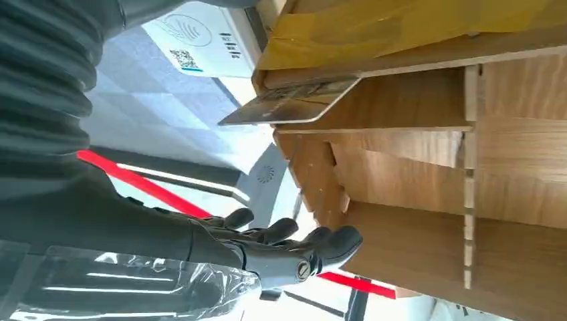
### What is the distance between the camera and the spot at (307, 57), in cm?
about 15.4 centimeters

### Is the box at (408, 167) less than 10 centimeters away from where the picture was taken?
no

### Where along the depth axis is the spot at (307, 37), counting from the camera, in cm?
about 15.9 centimeters

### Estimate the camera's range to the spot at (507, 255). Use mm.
about 200 millimeters

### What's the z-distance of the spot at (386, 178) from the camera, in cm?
about 23.6 centimeters

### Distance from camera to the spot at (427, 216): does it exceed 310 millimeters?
no

